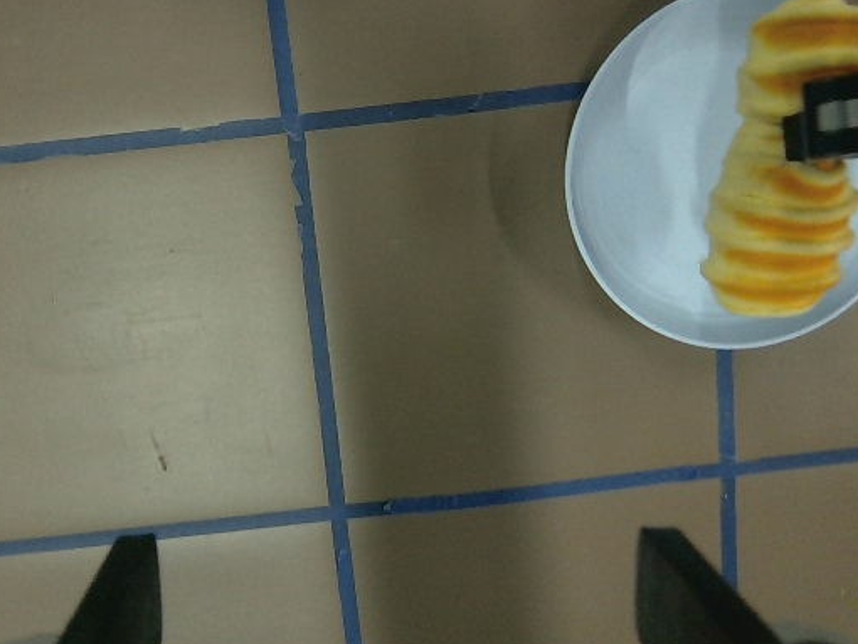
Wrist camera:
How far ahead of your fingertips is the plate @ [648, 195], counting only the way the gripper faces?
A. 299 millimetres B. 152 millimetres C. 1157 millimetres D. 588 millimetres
A. 299 millimetres
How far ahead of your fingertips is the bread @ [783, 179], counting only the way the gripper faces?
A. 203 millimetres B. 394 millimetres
A. 203 millimetres
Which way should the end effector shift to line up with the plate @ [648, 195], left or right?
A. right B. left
A. right
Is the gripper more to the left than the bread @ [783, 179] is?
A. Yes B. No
A. Yes
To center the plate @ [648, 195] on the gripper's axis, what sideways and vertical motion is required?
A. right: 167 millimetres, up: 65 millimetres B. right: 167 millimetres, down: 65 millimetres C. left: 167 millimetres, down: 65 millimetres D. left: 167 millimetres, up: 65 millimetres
A. right: 167 millimetres, up: 65 millimetres
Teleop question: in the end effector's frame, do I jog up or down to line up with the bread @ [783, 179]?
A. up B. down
A. up
